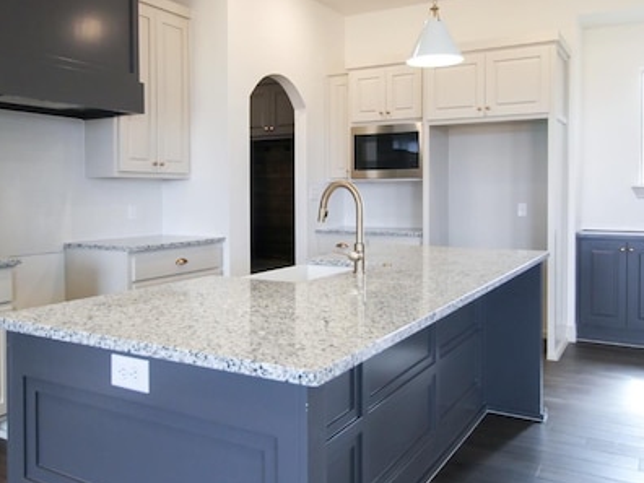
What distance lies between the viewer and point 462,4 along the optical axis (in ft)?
17.4

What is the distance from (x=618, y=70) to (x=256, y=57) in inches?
117

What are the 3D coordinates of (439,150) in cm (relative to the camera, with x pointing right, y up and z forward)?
(98, 77, 531)

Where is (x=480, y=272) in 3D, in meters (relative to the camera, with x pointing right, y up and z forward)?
(0.64, -0.12, 2.61)

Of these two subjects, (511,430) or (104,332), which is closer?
(104,332)

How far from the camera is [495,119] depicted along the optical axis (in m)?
4.76

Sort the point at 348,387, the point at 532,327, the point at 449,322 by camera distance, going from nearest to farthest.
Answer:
the point at 348,387
the point at 449,322
the point at 532,327

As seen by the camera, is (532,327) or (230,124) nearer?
(532,327)

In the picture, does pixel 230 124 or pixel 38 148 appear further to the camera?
pixel 230 124

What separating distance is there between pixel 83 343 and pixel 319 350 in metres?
0.57

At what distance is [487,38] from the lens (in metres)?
5.04

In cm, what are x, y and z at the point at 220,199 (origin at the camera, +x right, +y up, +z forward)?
(-71, 30, 434)

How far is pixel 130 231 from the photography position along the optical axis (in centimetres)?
432

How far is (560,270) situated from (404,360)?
303cm

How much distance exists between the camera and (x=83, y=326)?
4.97ft

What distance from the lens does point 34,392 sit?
162 cm

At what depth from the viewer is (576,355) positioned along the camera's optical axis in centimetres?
480

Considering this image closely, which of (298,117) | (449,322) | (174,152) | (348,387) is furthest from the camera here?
(298,117)

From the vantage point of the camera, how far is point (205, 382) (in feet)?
4.40

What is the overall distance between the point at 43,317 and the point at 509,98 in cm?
391

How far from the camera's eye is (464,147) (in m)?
5.49

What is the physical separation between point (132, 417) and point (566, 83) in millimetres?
4609

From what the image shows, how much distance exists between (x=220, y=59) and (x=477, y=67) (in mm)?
1931
